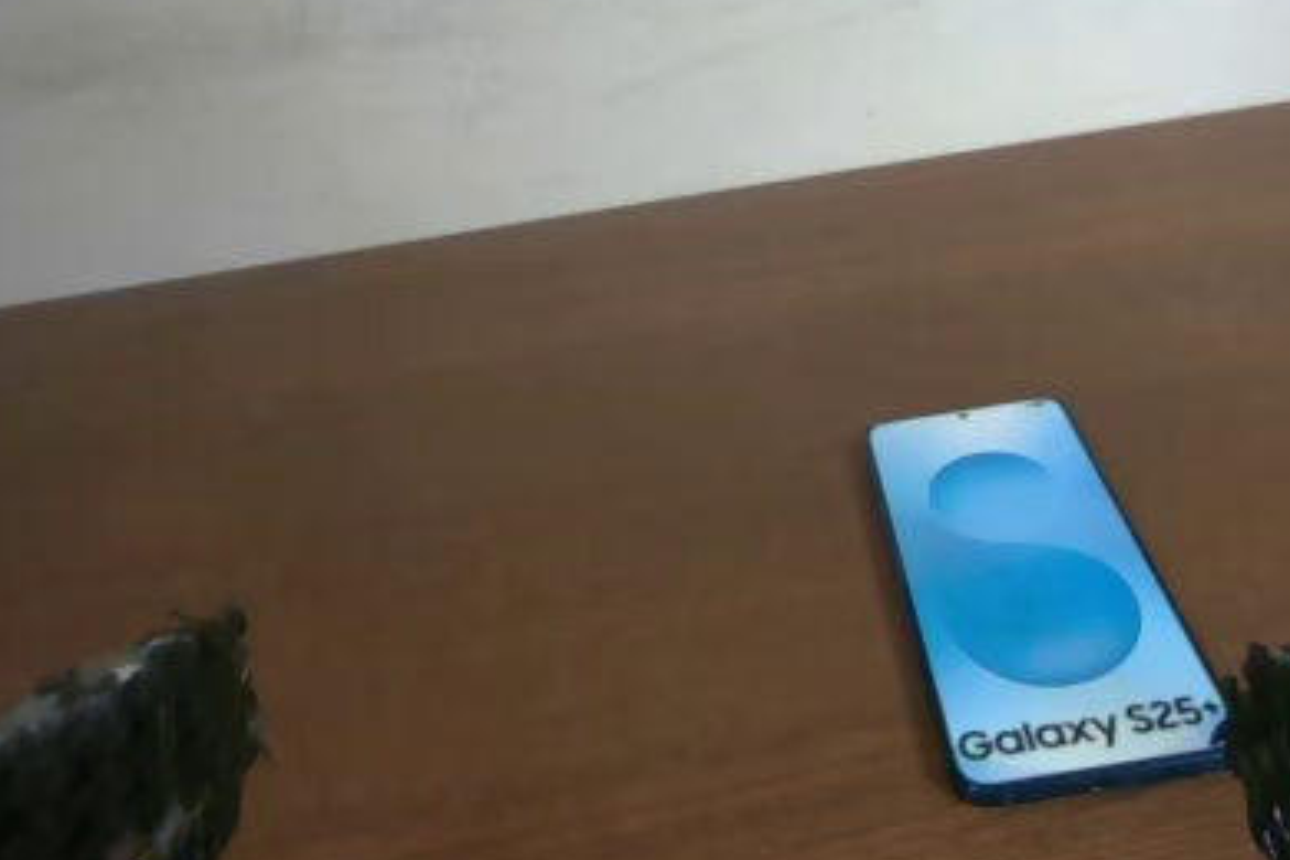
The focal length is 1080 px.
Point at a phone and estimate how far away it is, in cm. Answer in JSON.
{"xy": [1073, 686], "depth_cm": 29.4}
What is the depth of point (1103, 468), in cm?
38.4
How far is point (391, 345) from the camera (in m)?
0.529
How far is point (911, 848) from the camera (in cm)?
26.8
